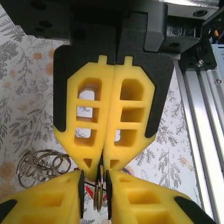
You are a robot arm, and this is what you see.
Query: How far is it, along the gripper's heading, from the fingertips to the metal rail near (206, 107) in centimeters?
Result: 24.2
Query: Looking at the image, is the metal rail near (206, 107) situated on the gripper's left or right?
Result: right
